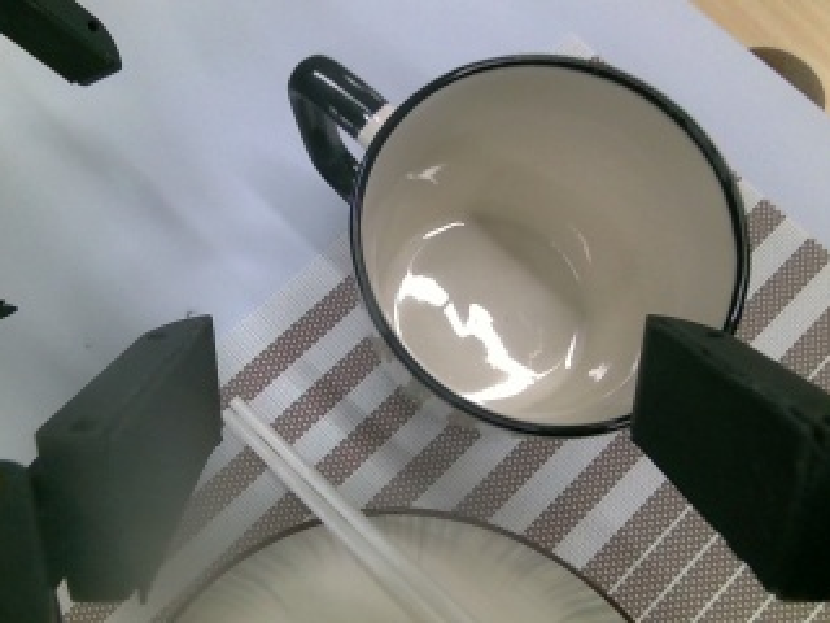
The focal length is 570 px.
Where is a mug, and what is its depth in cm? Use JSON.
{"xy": [538, 188], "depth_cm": 18.7}
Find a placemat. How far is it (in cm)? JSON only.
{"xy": [579, 494], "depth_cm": 20.5}
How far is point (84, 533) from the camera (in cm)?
6.5
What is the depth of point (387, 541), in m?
0.17
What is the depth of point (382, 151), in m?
0.13
